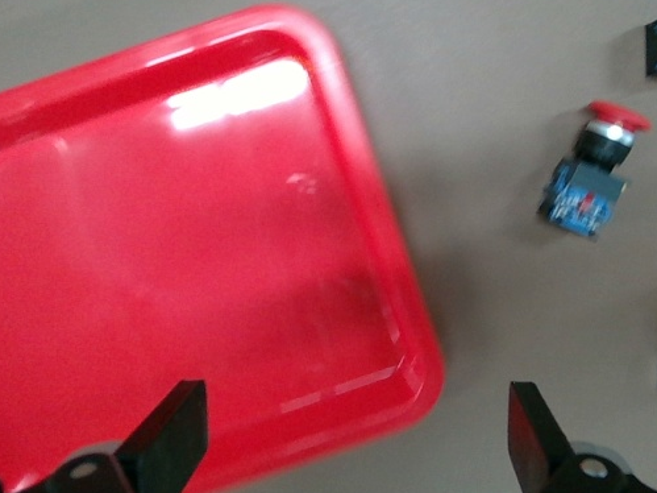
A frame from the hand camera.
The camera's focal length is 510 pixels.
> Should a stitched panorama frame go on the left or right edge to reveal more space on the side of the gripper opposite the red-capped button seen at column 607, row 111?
left
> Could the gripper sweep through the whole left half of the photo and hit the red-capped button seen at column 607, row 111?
no
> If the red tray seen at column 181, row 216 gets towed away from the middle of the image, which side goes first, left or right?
left
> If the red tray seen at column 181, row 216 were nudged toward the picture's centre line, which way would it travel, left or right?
right
